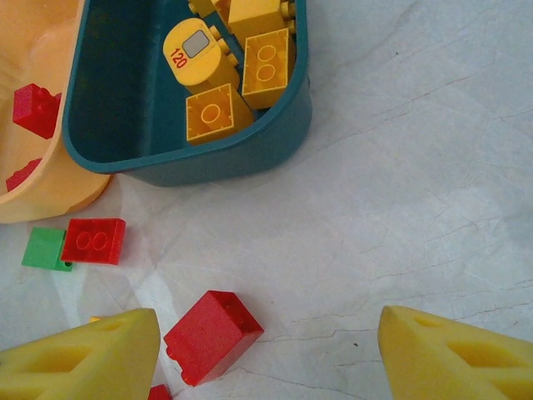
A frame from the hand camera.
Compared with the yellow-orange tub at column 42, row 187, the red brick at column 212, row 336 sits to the right in the photo.
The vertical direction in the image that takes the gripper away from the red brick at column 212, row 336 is up.
